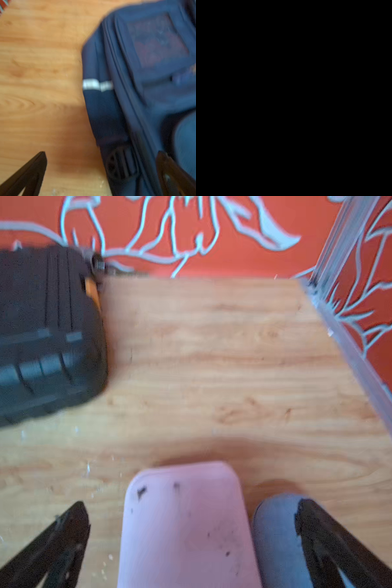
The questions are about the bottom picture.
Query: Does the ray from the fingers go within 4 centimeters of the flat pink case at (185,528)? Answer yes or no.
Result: no
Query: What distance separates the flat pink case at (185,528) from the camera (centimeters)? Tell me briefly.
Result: Close to 15 centimeters.
